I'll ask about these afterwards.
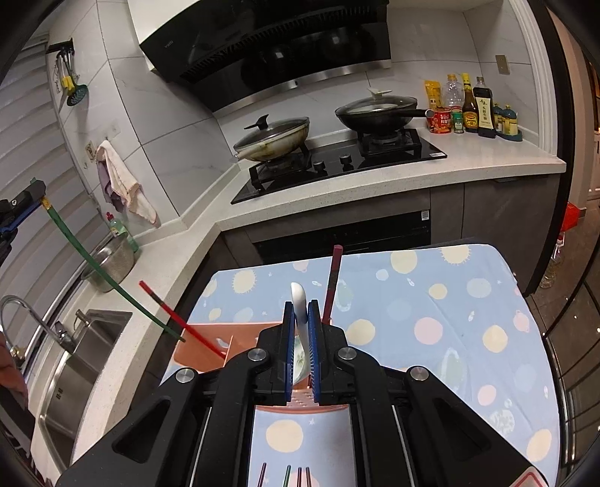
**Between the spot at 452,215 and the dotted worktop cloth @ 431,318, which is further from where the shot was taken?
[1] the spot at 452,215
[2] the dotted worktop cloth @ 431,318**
1

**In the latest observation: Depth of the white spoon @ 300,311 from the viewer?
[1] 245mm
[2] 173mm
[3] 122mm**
3

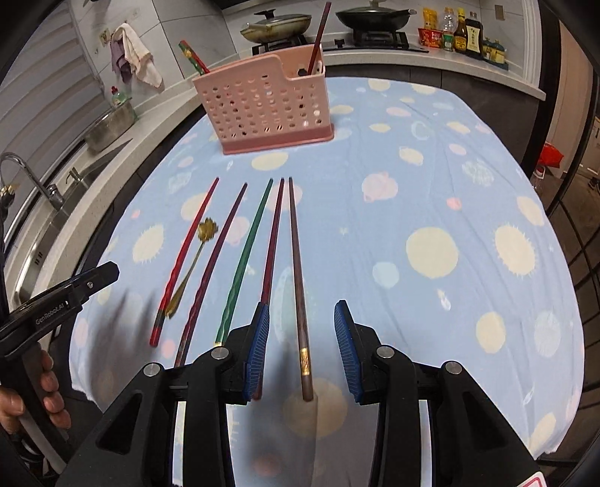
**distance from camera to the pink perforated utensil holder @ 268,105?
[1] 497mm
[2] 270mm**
2

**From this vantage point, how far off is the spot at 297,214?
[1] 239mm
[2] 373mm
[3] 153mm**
1

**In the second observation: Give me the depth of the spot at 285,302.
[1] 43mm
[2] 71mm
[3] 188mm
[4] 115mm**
3

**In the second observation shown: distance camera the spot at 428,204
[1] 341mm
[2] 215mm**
2

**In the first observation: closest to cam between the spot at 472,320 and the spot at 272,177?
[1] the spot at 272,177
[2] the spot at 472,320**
2

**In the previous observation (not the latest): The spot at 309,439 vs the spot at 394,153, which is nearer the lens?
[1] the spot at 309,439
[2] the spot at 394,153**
1

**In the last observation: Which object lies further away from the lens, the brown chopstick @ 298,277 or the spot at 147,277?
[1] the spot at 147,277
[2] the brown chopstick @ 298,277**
1

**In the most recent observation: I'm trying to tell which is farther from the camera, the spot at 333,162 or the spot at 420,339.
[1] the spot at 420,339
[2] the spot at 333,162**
2

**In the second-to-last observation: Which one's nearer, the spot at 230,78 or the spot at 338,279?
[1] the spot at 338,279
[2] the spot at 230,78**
1

